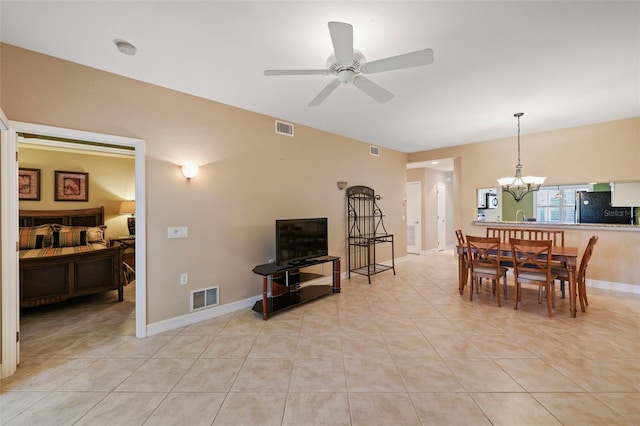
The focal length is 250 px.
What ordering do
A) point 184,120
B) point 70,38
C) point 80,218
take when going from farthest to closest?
1. point 80,218
2. point 184,120
3. point 70,38

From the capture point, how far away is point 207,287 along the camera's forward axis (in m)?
3.27

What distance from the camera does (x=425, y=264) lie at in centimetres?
618

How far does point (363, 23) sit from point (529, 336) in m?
3.46

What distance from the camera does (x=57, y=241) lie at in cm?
432

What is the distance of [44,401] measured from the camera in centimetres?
185

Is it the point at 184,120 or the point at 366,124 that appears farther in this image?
the point at 366,124

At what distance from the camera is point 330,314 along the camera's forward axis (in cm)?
337

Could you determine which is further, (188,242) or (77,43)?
(188,242)

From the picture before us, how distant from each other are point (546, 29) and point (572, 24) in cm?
17

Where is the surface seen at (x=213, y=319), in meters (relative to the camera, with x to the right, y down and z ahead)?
(-1.36, 1.36, 3.23)

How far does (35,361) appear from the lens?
2330 millimetres

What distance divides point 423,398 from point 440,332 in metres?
1.15

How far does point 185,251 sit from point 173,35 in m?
2.22

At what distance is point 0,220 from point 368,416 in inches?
127

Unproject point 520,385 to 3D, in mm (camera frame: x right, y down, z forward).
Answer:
(1565, 1346, 1980)

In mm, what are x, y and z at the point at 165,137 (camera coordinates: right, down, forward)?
(-1797, -878, 2951)

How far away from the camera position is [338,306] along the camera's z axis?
364 cm

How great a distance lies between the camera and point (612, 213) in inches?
171

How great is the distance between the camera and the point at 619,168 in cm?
419

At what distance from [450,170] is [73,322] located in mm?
9521

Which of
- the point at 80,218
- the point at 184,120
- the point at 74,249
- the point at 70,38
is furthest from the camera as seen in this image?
the point at 80,218

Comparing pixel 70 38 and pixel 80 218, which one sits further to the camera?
pixel 80 218
